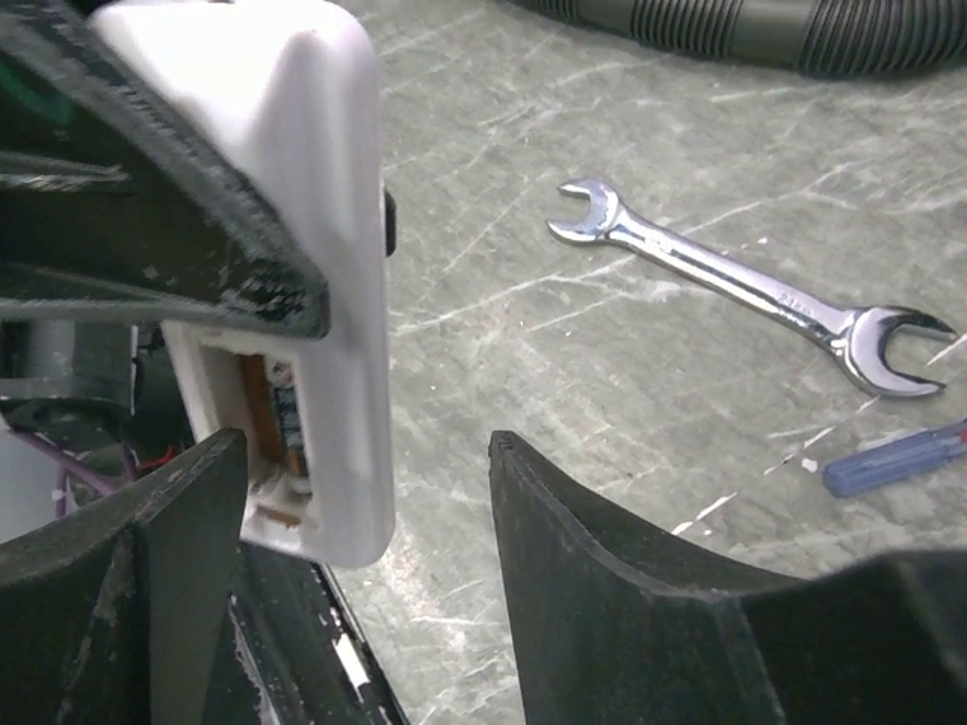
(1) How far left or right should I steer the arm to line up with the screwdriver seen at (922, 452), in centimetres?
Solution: 25.7 centimetres to the right
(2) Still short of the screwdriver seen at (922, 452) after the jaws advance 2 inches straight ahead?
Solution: yes
